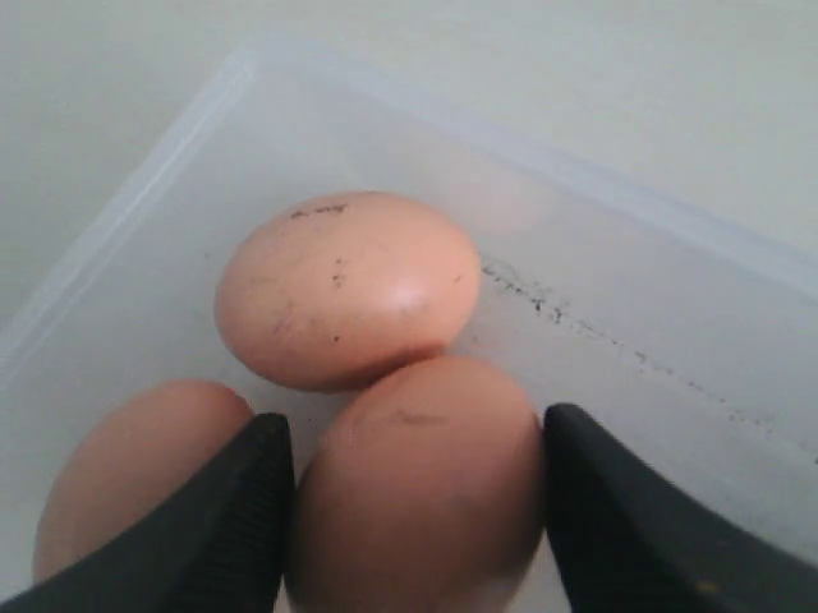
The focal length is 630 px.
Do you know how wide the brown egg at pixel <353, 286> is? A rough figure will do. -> 5 cm
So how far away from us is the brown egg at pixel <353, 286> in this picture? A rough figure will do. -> 11 cm
